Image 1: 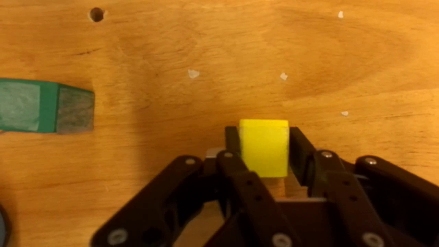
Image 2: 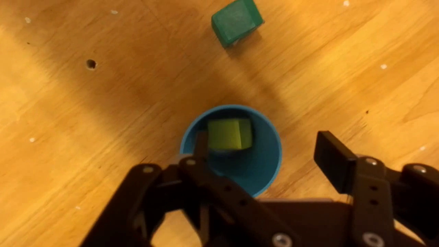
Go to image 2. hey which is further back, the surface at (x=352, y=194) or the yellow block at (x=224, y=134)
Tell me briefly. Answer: The yellow block at (x=224, y=134).
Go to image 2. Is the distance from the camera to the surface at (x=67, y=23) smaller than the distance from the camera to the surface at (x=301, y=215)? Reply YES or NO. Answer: NO
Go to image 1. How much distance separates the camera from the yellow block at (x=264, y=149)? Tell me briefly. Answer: 153 millimeters from the camera.
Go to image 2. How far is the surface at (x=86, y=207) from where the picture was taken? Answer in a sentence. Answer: I'd estimate 276 millimeters.
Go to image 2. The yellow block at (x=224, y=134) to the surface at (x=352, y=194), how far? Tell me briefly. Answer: 137 millimeters
